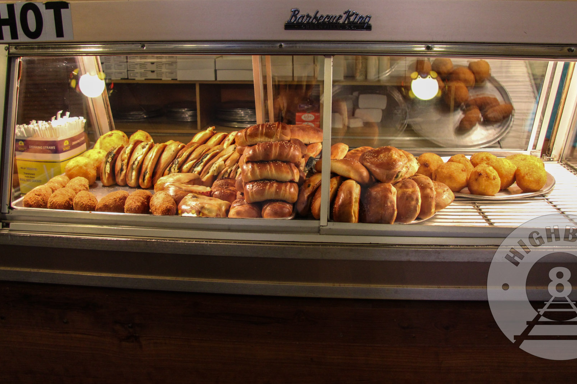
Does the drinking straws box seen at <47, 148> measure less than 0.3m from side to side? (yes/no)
Yes
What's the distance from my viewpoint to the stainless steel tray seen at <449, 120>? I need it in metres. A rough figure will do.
Roughly 1.5m
